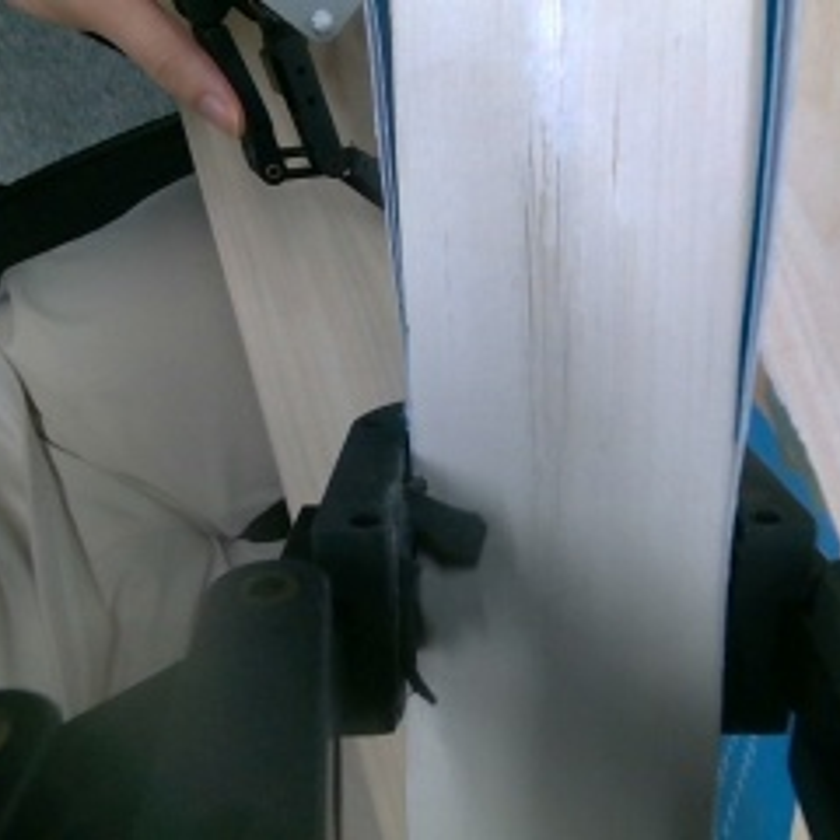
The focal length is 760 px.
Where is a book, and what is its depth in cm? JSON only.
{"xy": [568, 264], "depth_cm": 7.5}
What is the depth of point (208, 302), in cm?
41.2
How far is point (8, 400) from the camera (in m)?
0.39
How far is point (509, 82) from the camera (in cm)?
7.3
